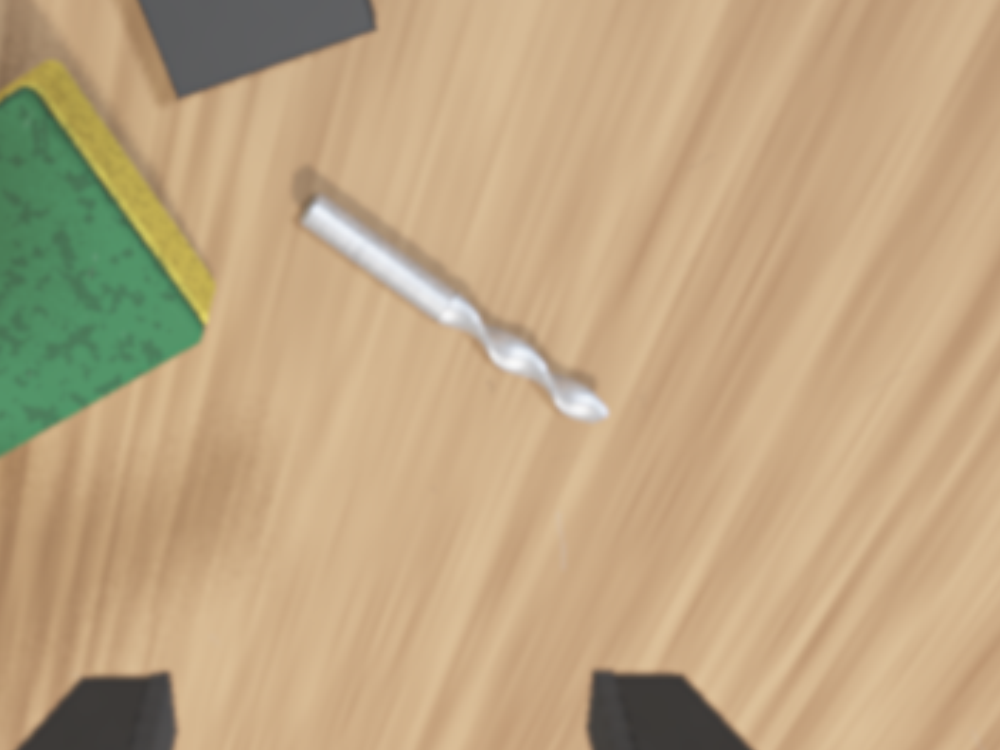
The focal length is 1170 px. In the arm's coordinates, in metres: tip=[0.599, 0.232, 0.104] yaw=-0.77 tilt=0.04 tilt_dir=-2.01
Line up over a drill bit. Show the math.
Drill bit: at (441, 302)
Spot straight below the gripper: (366, 205)
Offset right in the picture ≈ 0.016 m
Offset up in the picture ≈ -0.019 m
Picture right, in the arm's axes = (cos(yaw), sin(yaw)) = (cos(-0.77), sin(-0.77)) = (0.718, -0.696)
Picture up, in the arm's axes = (-sin(yaw), cos(yaw)) = (0.696, 0.718)
Move = offset right · picture right + offset up · picture up = 0.016 · (0.718, -0.696) + (-0.019) · (0.696, 0.718) = (-0.002, -0.025) m
New position = tip + move = (0.599, 0.232) + (-0.002, -0.025) = (0.597, 0.207) m
Length of the move = √((-0.002)² + (-0.025)²) = 0.025 m
Lined up before the move (within 0.02 m)? 0.025 ≥ 0.02, so no
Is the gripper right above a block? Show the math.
Block: at (248, 9)
Spot straight below the gripper: (366, 205)
Offset right in the picture ≈ -0.021 m
Offset up in the picture ≈ 0.043 m
Picture right, in the arm's axes = (cos(yaw), sin(yaw)) = (cos(-0.77), sin(-0.77)) = (0.718, -0.696)
Picture up, in the arm's axes = (-sin(yaw), cos(yaw)) = (0.696, 0.718)
Move = offset right · picture right + offset up · picture up = -0.021 · (0.718, -0.696) + 0.043 · (0.696, 0.718) = (0.015, 0.045) m
New position = tip + move = (0.599, 0.232) + (0.015, 0.045) = (0.614, 0.277) m
Length of the move = √(0.015² + 0.045²) = 0.047 m
Lined up (within 0.02 m)? 0.047 ≥ 0.02, so no
